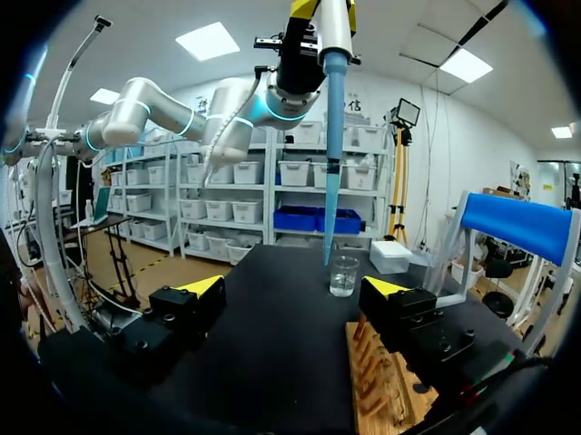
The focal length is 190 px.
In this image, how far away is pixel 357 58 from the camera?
18.3 centimetres

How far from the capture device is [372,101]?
2081 mm

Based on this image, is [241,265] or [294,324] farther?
[241,265]

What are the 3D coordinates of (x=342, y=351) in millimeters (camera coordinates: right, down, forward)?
(78, 226, 243)

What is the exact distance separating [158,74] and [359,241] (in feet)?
12.303

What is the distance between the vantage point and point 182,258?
2.150 metres

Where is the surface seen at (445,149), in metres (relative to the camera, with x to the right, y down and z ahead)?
(2.185, -0.915, 2.027)

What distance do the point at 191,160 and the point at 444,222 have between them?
12.345 ft

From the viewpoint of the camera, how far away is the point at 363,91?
2.071 m

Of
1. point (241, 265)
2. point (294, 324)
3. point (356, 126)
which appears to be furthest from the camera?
point (356, 126)

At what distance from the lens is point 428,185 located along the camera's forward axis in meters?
2.137

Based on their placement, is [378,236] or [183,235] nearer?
[378,236]

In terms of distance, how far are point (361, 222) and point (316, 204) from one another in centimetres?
67.4

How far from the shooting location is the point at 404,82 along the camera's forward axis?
194.8 cm

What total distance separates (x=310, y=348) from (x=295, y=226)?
161.1cm

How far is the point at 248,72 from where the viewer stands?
2207 millimetres

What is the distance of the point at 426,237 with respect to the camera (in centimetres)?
222.0

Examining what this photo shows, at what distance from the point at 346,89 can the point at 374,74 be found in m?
0.531

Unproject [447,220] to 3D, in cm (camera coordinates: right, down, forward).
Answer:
(200.8, 11.4, 193.3)

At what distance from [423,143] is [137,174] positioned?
13.583 feet

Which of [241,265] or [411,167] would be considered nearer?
[241,265]

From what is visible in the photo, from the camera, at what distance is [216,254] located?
6.828ft

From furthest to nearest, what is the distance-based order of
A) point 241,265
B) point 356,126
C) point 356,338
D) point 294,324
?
point 356,126 → point 241,265 → point 294,324 → point 356,338
